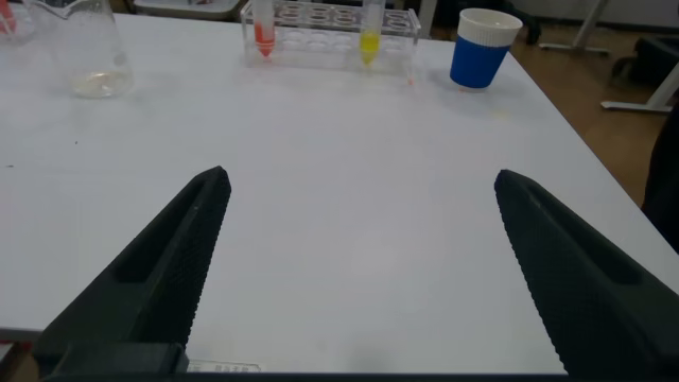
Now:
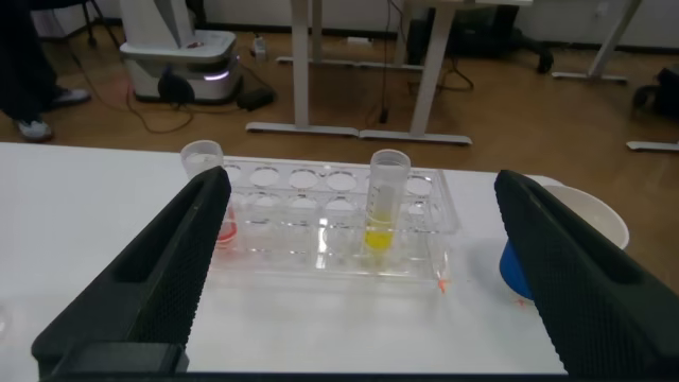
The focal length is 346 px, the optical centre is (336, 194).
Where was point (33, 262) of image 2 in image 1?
[135, 59]
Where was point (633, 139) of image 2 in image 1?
[608, 100]
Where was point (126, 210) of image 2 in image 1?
[191, 42]
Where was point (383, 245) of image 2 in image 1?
[371, 50]
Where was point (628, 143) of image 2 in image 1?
[602, 103]
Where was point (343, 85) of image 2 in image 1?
hidden
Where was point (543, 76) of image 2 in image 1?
[532, 47]
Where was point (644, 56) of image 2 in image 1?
[628, 33]
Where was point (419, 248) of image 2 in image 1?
[395, 55]
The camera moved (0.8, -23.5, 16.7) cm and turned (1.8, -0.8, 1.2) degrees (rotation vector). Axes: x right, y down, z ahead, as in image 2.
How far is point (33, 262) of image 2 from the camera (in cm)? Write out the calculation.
Match in image 1: (135, 59)
Lens distortion: small
Without the rotation = (135, 59) rotated by (-1.8, 0.8, -1.2) degrees = (141, 76)
Disparity in y = 76 − 262 = -186 px
Pixels from centre = 76 − 194 = -118 px
Depth = (focal length × move down − pixels from centre × move ahead) ÷ disparity = (346 × (-23.5) − (-118) × 16.7) ÷ (-186) = (-8131 − (-1970.6)) ÷ (-186) = -6160.4 ÷ (-186) = 33.1 cm
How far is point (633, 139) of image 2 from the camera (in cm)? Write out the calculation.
Match in image 1: (608, 100)
Lens distortion: small
Without the rotation = (608, 100) rotated by (-1.8, 0.8, -1.2) degrees = (612, 105)
Disparity in y = 105 − 139 = -34 px
Pixels from centre = 105 − 194 = -89 px
Depth = (focal length × move down − pixels from centre × move ahead) ÷ disparity = (346 × (-23.5) − (-89) × 16.7) ÷ (-34) = (-8131 − (-1486.3)) ÷ (-34) = -6644.7 ÷ (-34) = 195.4 cm
